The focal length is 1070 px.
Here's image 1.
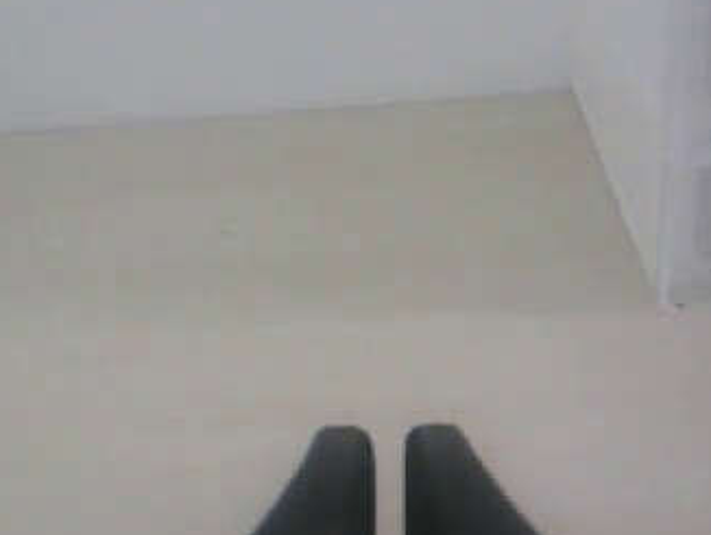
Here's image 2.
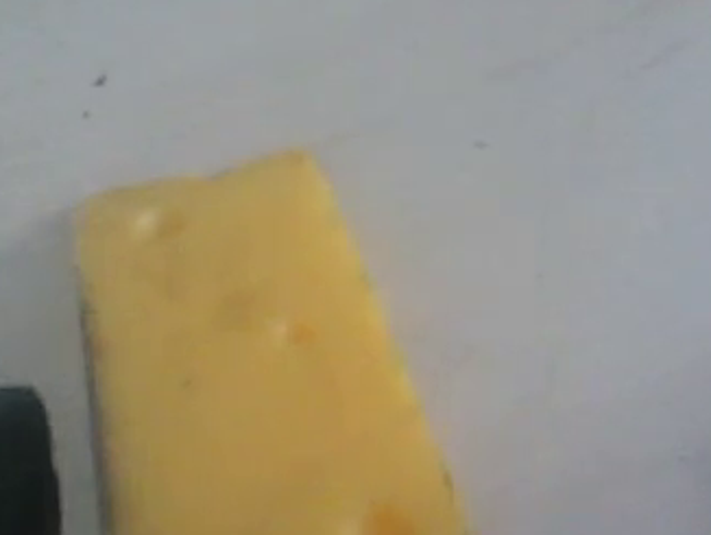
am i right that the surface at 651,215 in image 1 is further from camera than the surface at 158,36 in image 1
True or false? false
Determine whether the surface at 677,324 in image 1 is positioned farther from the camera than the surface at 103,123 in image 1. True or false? false
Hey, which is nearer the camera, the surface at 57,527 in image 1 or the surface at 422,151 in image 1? The closer one is the surface at 57,527 in image 1.
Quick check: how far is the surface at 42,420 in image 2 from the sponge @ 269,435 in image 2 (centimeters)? About 2.7 cm apart.
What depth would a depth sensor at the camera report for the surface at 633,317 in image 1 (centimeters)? About 45.1 cm.
